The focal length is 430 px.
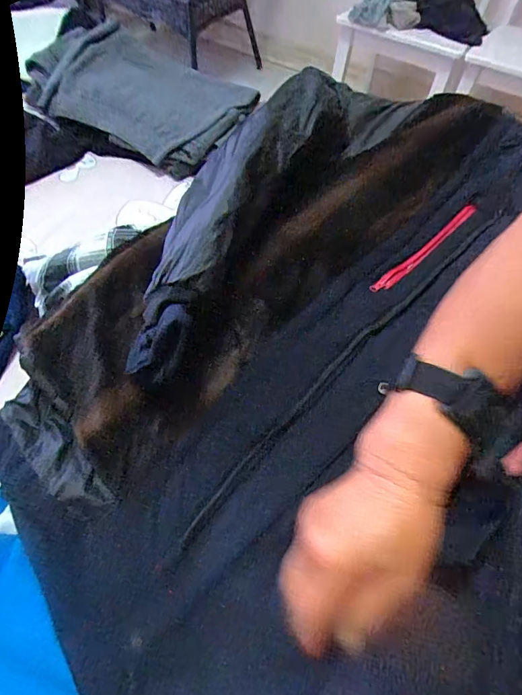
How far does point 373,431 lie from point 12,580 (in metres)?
0.41

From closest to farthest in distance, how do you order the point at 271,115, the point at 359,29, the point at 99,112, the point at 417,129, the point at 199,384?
the point at 199,384 < the point at 271,115 < the point at 417,129 < the point at 99,112 < the point at 359,29

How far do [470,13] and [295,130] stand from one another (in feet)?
5.29

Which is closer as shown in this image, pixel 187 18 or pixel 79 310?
pixel 79 310

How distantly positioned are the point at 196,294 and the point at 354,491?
0.23 m

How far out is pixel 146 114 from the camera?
87.5cm

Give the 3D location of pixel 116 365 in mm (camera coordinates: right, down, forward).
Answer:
(-158, 19, 469)

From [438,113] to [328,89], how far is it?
15.5 centimetres

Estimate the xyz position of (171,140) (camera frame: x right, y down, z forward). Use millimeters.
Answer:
(-180, -415, 864)

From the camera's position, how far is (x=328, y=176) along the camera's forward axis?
506 millimetres

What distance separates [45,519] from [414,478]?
1.205 feet

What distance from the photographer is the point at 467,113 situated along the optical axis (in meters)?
0.56

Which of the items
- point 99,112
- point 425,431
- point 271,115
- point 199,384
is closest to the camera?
point 425,431

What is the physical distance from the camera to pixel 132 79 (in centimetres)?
91.5

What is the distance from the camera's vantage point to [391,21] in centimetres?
149.8

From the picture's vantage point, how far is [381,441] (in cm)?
28.0

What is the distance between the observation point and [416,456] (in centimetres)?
26.4

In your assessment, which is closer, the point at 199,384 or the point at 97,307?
the point at 199,384

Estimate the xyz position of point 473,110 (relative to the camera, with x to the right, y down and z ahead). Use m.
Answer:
(0.280, -0.312, 0.567)

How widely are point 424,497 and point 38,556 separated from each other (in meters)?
0.38

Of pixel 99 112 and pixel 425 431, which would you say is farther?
pixel 99 112

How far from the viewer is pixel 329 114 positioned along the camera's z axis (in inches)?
20.63

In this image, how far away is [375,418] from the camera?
297 mm
